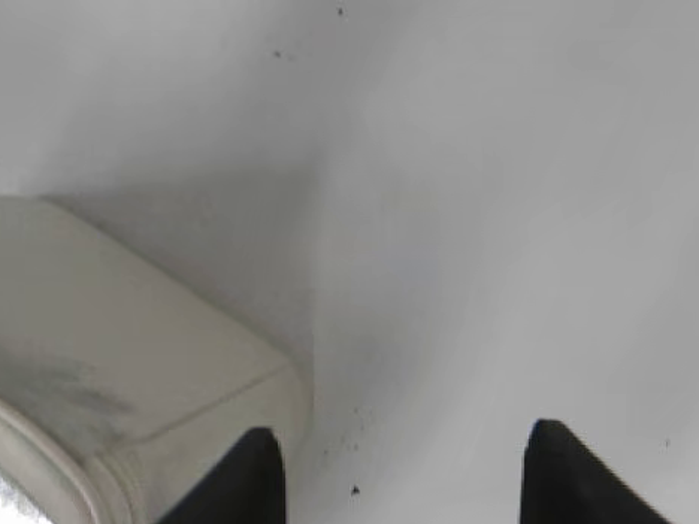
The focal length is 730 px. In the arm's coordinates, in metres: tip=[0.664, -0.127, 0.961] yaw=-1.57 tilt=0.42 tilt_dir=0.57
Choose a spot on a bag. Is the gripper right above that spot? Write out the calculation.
Bag: at (94, 345)
Going straight down, the gripper lands at: (491, 368)
Offset right in the picture ≈ -0.117 m
Offset up in the picture ≈ 0.012 m
Picture right, in the arm's axes = (cos(yaw), sin(yaw)) = (cos(-1.57), sin(-1.57)) = (0.001, -1.000)
Picture up, in the arm's axes = (-sin(yaw), cos(yaw)) = (1.000, 0.001)
Move = offset right · picture right + offset up · picture up = -0.117 · (0.001, -1.000) + 0.012 · (1.000, 0.001) = (0.012, 0.117) m
New position = tip + move = (0.664, -0.127) + (0.012, 0.117) = (0.676, -0.010) m
Distance to move = √(0.012² + 0.117²) = 0.118 m
Lined up (within 0.02 m)? 0.118 ≥ 0.02, so no
